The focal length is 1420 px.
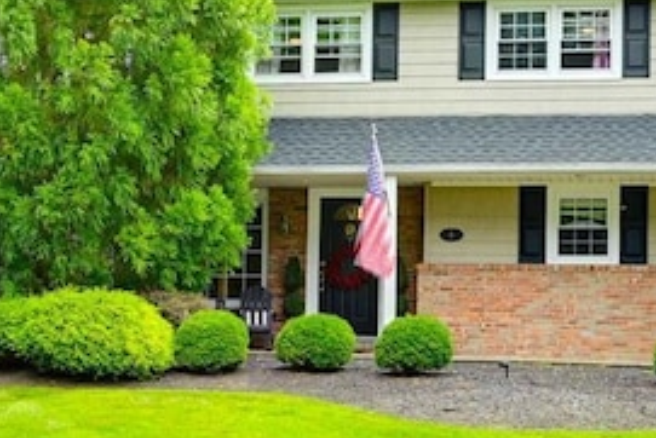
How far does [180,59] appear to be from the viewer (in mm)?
16257

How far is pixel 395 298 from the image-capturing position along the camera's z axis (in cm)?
1981

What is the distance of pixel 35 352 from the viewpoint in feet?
49.0

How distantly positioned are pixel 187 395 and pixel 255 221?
7476 mm

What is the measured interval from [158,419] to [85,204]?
408 centimetres

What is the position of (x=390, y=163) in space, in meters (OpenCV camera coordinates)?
(0.85, -0.76, 19.18)

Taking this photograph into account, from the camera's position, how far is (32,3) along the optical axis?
1599 centimetres

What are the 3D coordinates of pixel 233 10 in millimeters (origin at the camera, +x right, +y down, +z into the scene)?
(-1127, -2485, 16847)

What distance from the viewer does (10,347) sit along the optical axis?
49.6 ft

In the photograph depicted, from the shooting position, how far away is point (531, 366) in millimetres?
17747

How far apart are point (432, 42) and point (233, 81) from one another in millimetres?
4571

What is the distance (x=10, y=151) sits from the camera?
1603cm

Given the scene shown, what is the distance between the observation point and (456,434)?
491 inches

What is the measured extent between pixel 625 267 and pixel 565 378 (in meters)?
2.84

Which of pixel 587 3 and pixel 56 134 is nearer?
pixel 56 134

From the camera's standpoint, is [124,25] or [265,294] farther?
[265,294]

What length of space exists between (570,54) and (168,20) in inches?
265

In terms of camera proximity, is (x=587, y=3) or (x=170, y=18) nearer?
(x=170, y=18)

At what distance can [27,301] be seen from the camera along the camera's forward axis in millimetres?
15488

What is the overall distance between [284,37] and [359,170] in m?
3.37

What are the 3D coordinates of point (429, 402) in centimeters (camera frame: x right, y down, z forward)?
(102, 184, 1423)
